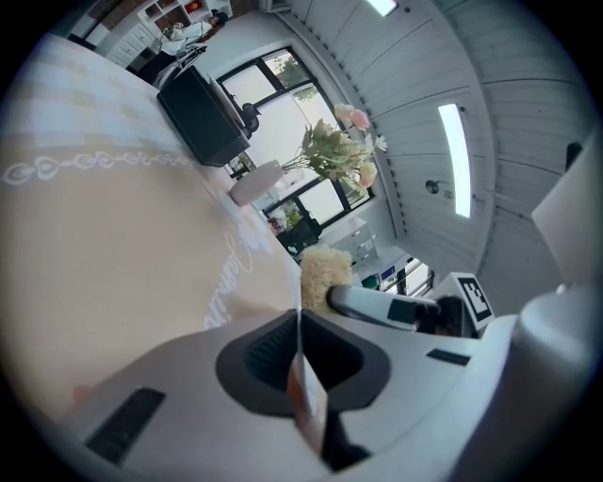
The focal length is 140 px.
does the scrubber at (326, 268) sit closer to the lens than pixel (271, 142) does
a: Yes
b: No
a: Yes
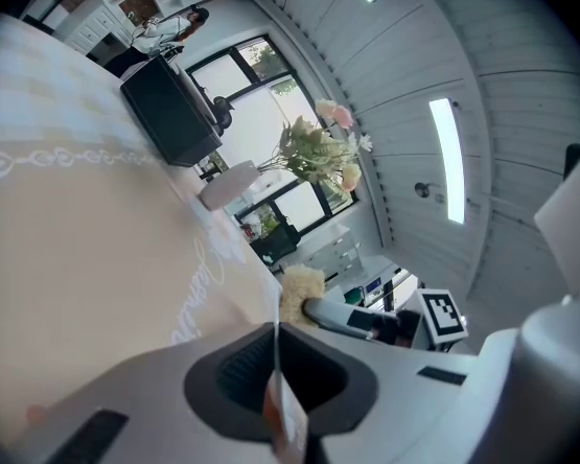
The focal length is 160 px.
does the scrubber at (298, 287) sit closer to the lens than pixel (391, 242) does
a: No
b: Yes
b: Yes
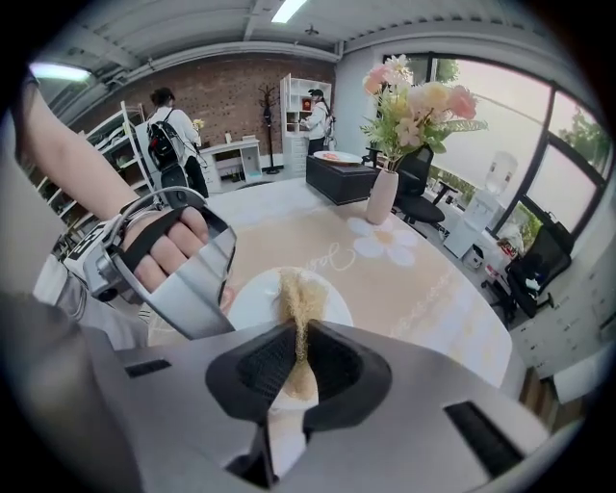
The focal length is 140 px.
does the scrubber at (300, 288) sit closer to the lens than pixel (329, 205) does
a: Yes
b: No
a: Yes
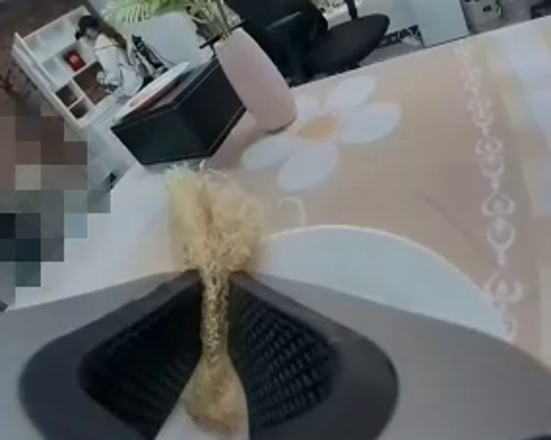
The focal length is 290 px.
does pixel (179, 146) sit closer to the lens than pixel (47, 28) does
a: No
b: Yes
b: Yes
